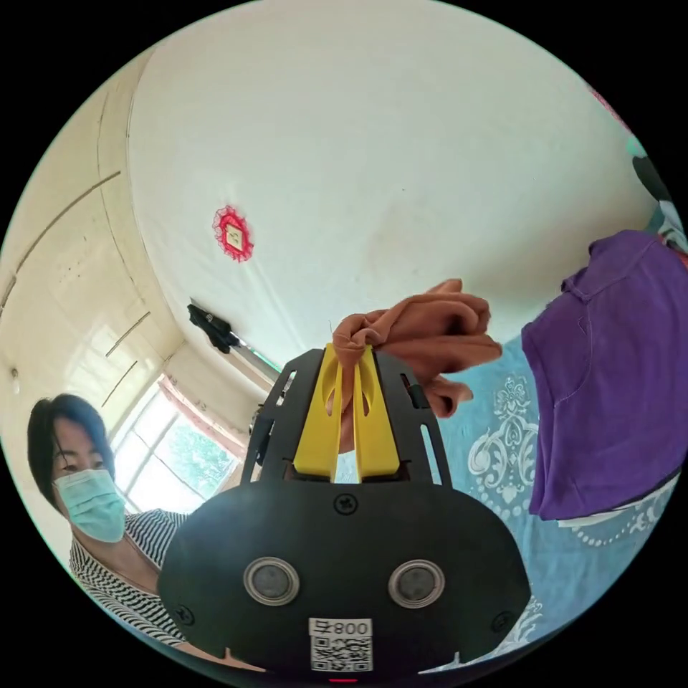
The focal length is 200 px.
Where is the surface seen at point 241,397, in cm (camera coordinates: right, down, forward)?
(-182.1, 82.6, 312.5)

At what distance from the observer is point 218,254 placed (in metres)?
0.800

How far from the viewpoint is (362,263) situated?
0.557m

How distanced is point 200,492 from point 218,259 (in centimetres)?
376.1

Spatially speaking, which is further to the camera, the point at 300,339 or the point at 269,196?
the point at 300,339

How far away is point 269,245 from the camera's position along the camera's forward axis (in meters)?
0.642

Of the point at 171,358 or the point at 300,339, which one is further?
the point at 171,358

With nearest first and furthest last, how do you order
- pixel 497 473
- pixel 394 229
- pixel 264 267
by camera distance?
pixel 497 473, pixel 394 229, pixel 264 267

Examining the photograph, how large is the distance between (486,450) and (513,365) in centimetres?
25.4

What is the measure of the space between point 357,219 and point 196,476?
4123mm

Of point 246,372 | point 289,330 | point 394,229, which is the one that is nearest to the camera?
point 394,229

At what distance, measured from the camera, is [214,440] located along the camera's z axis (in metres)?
2.669

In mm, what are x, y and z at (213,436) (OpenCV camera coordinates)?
(-2196, 1435, 2685)

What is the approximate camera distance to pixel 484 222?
32.8 cm

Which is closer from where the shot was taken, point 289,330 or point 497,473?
point 497,473

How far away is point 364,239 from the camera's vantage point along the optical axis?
0.497 meters

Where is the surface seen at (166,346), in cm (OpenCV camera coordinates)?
(-305.4, -4.9, 256.6)

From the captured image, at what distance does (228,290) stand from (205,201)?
524 mm

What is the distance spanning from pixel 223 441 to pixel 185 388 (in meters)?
1.132

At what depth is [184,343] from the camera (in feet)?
9.689

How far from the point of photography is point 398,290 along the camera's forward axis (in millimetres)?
573

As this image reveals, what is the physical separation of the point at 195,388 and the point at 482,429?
3855 mm

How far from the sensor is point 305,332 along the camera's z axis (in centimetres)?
94.8
